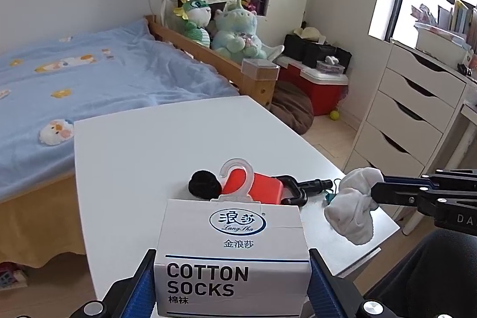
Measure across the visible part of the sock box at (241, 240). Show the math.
Physical size ≈ 6.3 cm
Endpoints: (159, 235), (306, 245)
Size in pixels = √((306 - 159)² + (245 - 235)²) = 147 px
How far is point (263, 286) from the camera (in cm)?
10.4
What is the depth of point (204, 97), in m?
0.55
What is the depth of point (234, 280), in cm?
10.2
